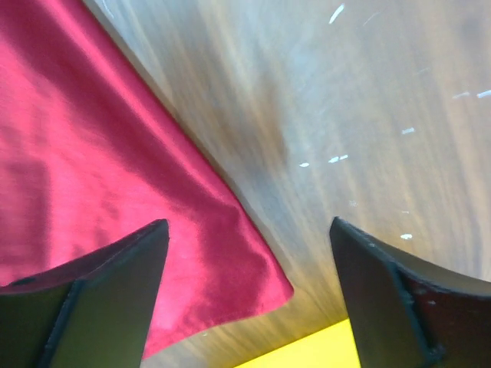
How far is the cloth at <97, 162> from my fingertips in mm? 98
